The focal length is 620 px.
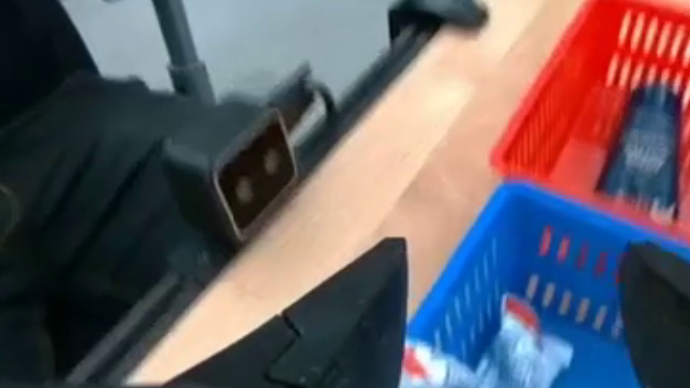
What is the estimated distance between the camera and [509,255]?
0.747ft

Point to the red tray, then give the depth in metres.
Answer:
(589, 58), 0.311 metres

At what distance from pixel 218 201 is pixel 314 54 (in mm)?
1496

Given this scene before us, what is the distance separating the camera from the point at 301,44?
173.3 centimetres

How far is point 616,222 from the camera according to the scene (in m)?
0.202

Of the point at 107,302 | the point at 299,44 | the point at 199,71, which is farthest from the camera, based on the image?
the point at 299,44

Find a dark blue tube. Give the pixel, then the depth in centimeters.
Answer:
(648, 136), 26.6 centimeters

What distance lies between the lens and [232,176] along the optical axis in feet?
0.838

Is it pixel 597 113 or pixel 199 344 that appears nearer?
pixel 199 344

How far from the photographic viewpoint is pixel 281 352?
0.069m

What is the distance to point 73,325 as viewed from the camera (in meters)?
0.553

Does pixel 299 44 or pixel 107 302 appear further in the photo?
pixel 299 44

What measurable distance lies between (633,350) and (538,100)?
17.6 cm

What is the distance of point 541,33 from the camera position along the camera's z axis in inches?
14.60

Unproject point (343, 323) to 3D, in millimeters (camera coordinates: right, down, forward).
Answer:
(0, 15, 74)

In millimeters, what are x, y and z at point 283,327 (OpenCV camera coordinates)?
(-7, 15, 75)

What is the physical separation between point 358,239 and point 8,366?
0.345m

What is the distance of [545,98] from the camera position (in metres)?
0.262

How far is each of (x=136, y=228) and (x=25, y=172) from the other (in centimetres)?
9.6
